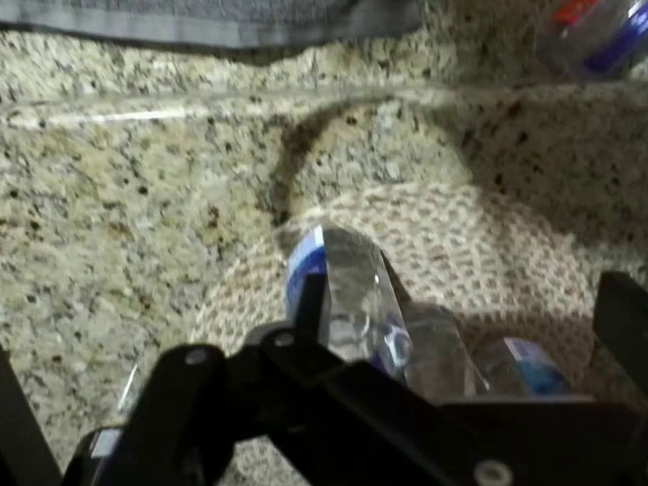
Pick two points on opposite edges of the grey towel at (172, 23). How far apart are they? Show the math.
True span ≈ 32.1 cm
Opposite edges: (20, 23), (420, 23)
Span in pixels = 420 - 20 = 400 px
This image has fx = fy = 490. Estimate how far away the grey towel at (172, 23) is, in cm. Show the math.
Distance = focal length × true span / span in pixels = 490 × 32.1 / 400 = 39.3 cm
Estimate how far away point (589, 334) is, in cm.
47.4
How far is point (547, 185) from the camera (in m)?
0.40
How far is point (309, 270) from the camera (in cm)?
31.3
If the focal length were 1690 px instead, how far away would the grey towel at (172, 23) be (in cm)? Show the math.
Distance = focal length × true span / span in pixels = 1690 × 32.1 / 400 = 135.6 cm
